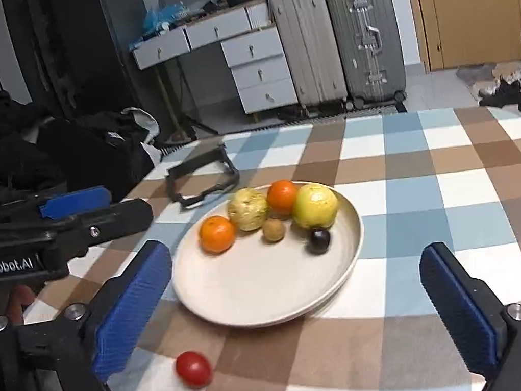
width of the green-yellow fruit at pixel (316,202) in scene ... 1.8 inches.
farther from viewpoint the green-yellow fruit at pixel (316,202) vs the red tomato at pixel (192,366) ... The green-yellow fruit.
the plate camera range ... 11.3 inches.
